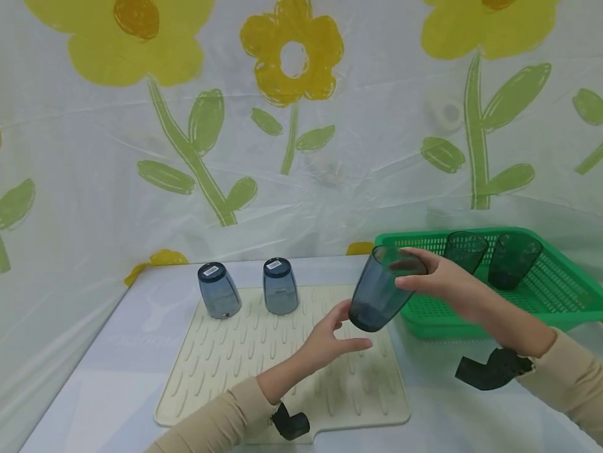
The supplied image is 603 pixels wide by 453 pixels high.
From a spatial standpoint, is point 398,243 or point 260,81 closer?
point 260,81

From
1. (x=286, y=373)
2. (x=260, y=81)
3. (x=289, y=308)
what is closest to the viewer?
(x=286, y=373)

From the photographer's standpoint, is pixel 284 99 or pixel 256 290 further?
pixel 256 290

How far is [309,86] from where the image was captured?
568 mm

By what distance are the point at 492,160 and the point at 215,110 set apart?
605 millimetres

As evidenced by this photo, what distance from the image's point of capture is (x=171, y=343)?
57.7 centimetres

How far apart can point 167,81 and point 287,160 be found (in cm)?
28.0

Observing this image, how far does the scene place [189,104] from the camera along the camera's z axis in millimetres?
570

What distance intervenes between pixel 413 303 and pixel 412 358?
116mm

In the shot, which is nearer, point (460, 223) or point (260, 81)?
point (260, 81)

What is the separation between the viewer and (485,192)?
0.69 m

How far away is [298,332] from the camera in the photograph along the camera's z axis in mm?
585

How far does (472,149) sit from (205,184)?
23.50 inches

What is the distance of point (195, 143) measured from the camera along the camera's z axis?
2.002 feet

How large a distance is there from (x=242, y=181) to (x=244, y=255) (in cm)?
23.4

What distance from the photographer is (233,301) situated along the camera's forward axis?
612mm

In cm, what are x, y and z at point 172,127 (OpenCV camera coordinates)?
(-26.1, -22.1, 58.9)

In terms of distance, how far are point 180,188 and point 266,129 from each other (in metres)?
0.24

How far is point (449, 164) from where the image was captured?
2.188 feet

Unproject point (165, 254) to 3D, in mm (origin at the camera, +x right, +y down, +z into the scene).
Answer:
(-356, 82, 767)

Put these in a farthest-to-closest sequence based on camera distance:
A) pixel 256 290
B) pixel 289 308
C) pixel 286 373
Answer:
pixel 256 290
pixel 289 308
pixel 286 373

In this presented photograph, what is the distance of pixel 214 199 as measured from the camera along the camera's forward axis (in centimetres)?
68.5

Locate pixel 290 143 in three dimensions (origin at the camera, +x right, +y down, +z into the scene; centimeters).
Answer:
(-2.4, -19.5, 62.2)
